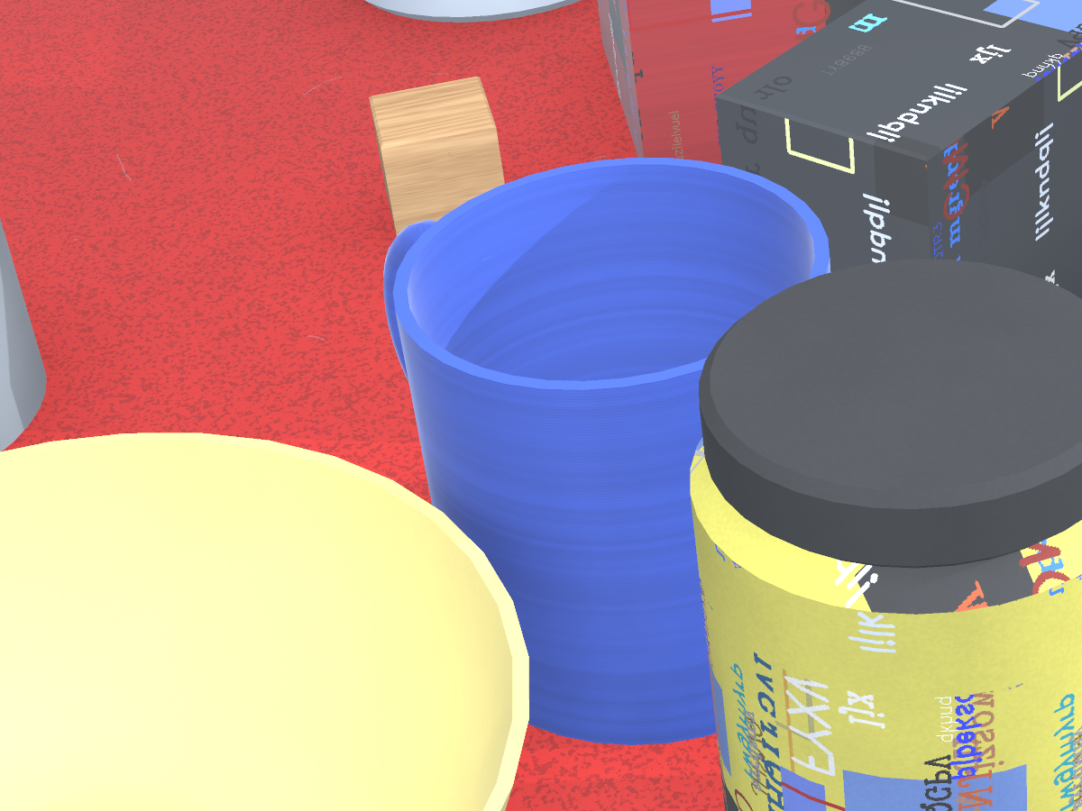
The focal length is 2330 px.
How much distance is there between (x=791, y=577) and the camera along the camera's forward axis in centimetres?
36.5

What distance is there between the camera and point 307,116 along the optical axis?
75.3 centimetres

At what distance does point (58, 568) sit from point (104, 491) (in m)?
0.020

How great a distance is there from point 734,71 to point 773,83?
10.3 centimetres

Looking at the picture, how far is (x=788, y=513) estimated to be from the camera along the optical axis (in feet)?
1.182

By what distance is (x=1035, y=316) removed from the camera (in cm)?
38.4

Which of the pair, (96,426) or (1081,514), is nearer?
(1081,514)

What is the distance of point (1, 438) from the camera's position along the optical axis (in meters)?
0.613

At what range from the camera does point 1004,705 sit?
0.368m

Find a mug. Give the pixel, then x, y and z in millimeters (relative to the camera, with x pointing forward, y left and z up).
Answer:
(590, 449), at (449, -9, -8)

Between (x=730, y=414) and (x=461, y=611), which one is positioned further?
(x=461, y=611)

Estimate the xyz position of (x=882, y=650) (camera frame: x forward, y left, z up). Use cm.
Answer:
(36.3, -5.3, -3.8)

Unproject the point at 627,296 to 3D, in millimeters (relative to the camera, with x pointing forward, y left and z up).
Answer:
(530, -20, 25)

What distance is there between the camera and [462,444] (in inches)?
18.29

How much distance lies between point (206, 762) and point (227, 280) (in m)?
0.211

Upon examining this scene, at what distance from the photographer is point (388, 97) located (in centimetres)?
68.3

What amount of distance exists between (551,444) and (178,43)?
407mm
